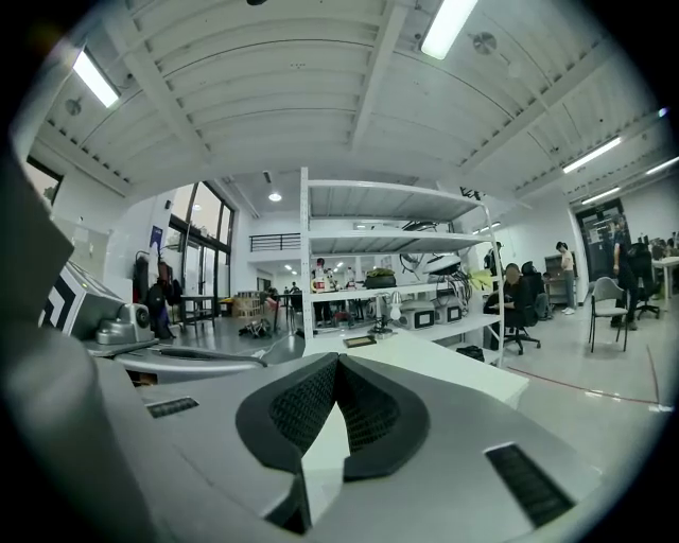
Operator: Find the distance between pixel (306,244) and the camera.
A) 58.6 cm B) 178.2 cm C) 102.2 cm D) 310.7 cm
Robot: C
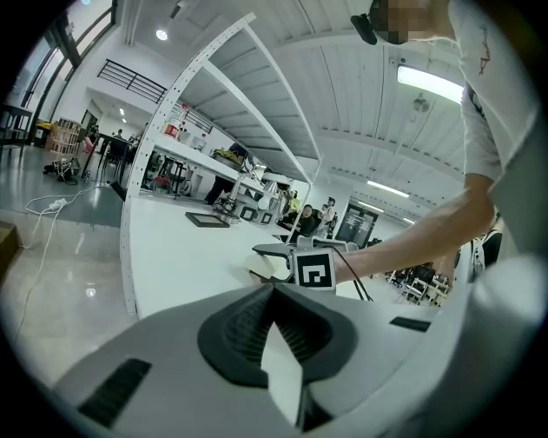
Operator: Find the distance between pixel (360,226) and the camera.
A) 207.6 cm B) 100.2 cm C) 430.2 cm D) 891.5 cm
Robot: C
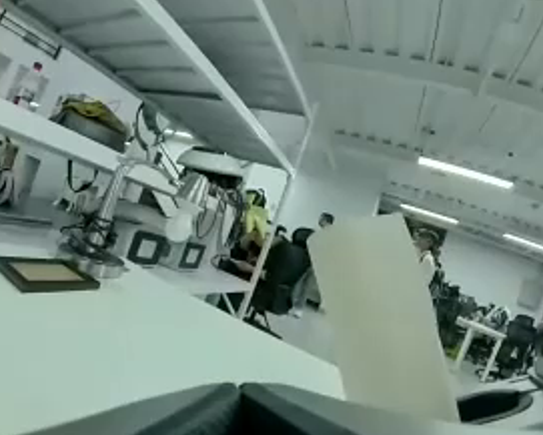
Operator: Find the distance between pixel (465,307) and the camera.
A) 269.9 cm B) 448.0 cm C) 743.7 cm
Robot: B
